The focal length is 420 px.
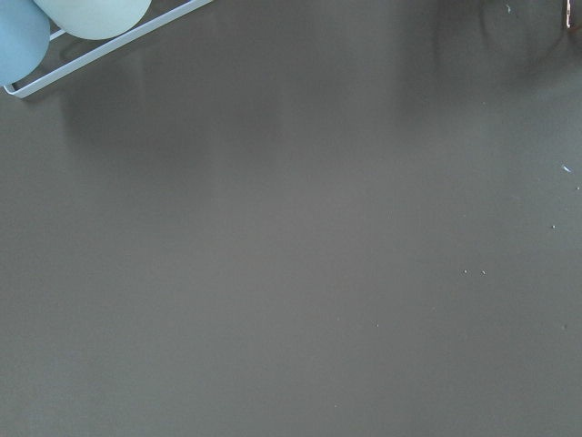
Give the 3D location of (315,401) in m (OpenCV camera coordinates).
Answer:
(0.022, 0.165, 0.388)

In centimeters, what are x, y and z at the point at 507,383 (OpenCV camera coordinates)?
(20.7, 15.6, 40.4)

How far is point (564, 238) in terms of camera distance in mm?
398

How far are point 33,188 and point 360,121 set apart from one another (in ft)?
0.933

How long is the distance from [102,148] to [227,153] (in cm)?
10.5

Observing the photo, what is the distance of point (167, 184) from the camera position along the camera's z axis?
36.3cm

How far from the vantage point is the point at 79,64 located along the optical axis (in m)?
0.345

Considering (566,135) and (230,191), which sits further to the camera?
(566,135)

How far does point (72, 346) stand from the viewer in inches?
14.37

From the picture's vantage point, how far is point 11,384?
362mm

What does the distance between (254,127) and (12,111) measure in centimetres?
19.9

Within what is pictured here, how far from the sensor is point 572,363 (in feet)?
1.342

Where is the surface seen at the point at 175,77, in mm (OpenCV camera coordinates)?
(-97, -121, 357)

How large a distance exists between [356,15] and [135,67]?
7.63 inches

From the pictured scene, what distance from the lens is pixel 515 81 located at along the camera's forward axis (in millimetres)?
384

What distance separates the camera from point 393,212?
38.2 centimetres

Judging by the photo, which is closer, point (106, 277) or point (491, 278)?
point (106, 277)

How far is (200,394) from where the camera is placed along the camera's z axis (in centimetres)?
37.8

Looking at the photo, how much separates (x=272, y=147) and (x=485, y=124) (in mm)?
195

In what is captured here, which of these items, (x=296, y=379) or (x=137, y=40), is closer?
(x=137, y=40)

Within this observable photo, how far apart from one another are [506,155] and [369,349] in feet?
0.715
